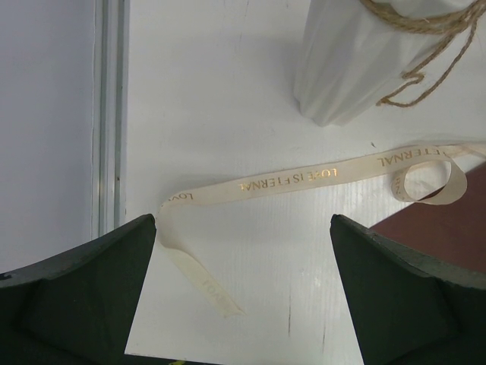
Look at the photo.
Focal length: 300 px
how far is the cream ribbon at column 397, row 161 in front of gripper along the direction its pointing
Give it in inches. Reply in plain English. In the pointing direction, the distance still to close between the jaws and the cream ribbon at column 397, row 161 is 5.8 in.
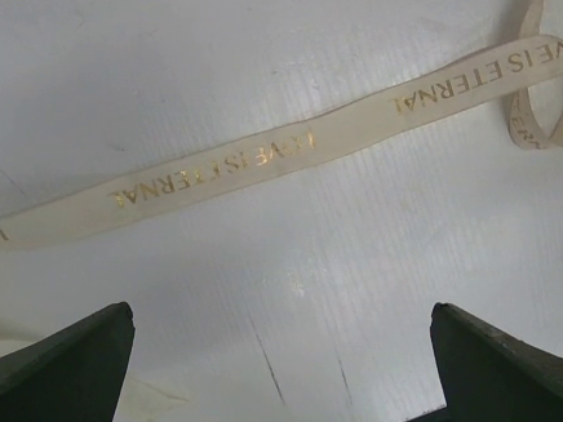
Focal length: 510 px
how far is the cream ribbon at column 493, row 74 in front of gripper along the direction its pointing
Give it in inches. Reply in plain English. In the pointing direction, the distance still to close between the jaws and the cream ribbon at column 493, row 74 is 6.9 in.
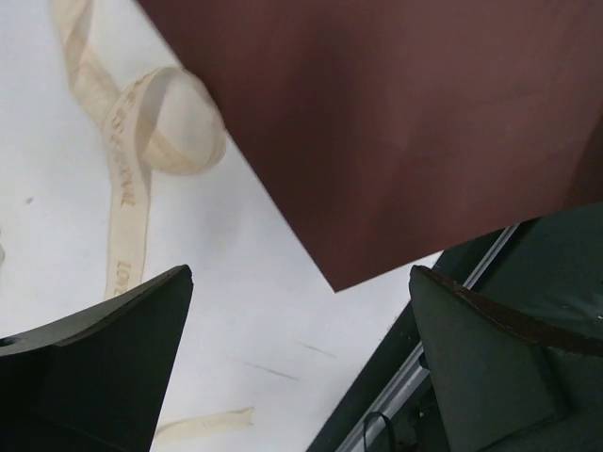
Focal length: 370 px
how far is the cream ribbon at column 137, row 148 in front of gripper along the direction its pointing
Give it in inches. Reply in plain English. In the pointing direction, the distance still to close between the jaws and the cream ribbon at column 137, row 148 is 3.9 in.
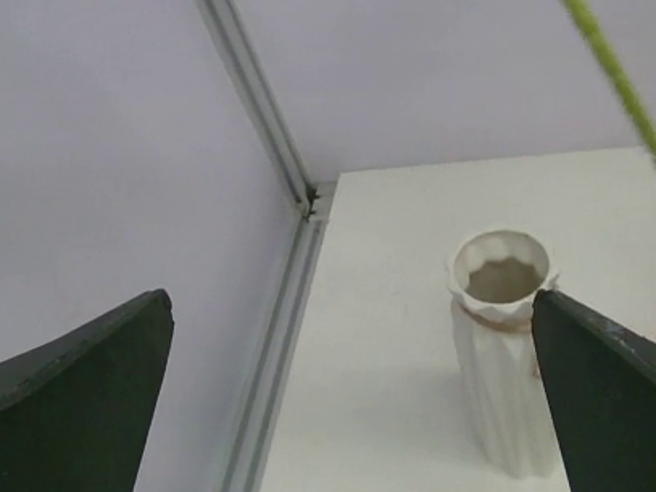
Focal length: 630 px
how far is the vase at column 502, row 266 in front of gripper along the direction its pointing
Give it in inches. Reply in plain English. In the pointing direction, the distance still to close between the jaws and the vase at column 502, row 266 is 6.5 in.
